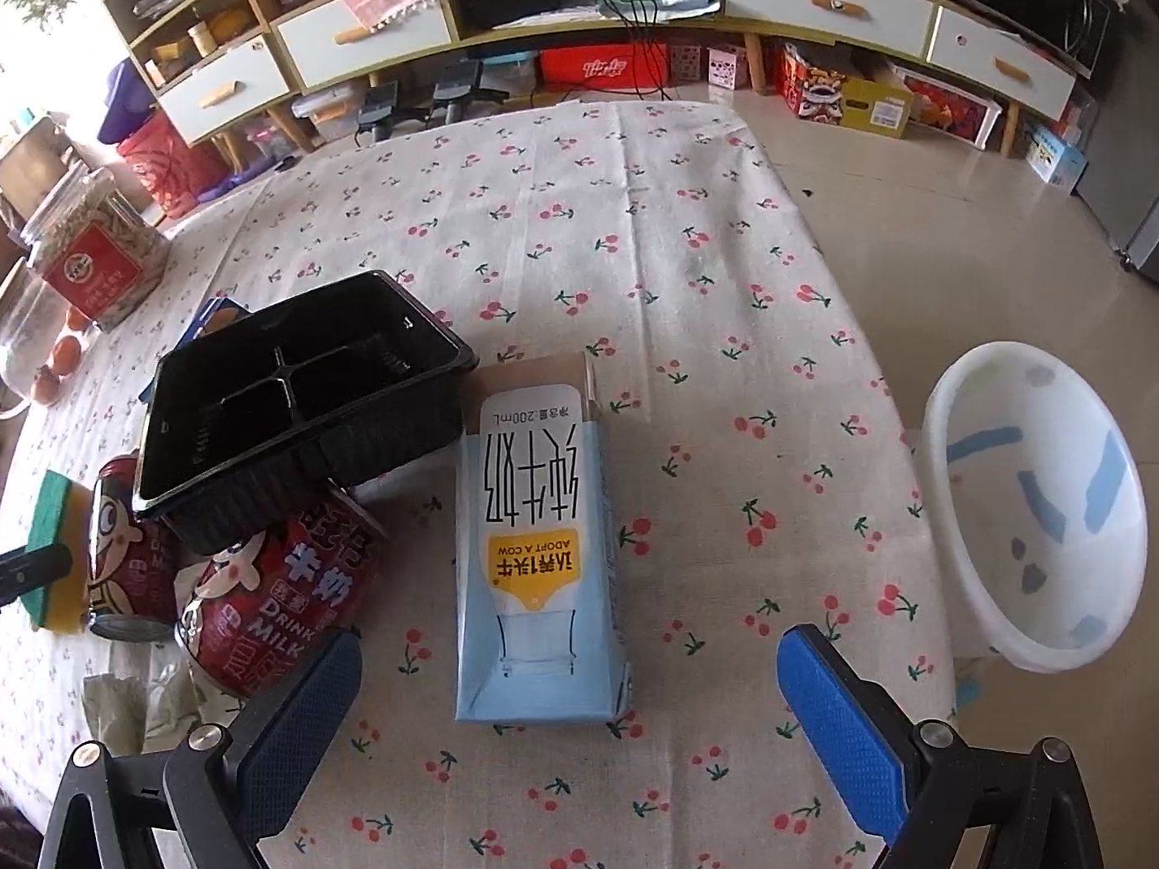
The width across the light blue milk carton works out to 4.6 cm.
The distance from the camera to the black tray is 16.9 cm.
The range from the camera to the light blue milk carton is 13.3 cm.
